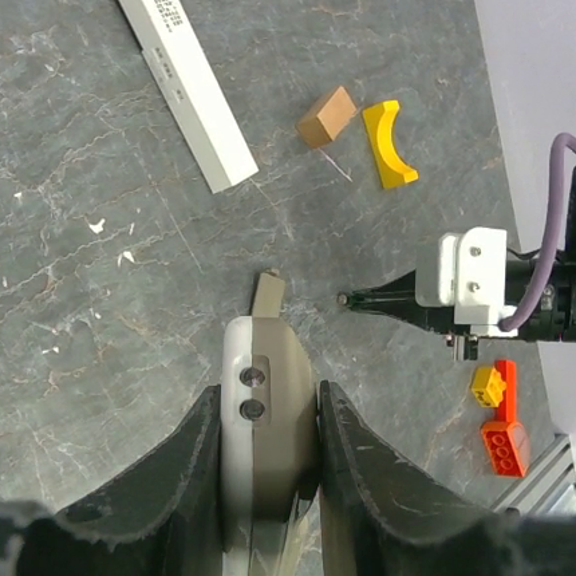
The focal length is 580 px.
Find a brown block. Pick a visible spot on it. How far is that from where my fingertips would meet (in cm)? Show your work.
Where the fingertips would meet: pixel (273, 395), depth ≈ 14.9 cm
Brown block: pixel (328, 114), depth ≈ 45.9 cm
Ahead = object depth − fingertip depth = 45.9 − 14.9 = 31.0 cm
Right of the fingertips ≈ 4.0 cm
Down from the fingertips ≈ -18.4 cm
Distance = √(ahead² + right² + down²) = √(31.0² + 4.0² + (-18.4)²) = 36.3 cm
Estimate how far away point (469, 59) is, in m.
0.71
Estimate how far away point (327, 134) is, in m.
0.46
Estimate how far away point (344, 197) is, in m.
0.50
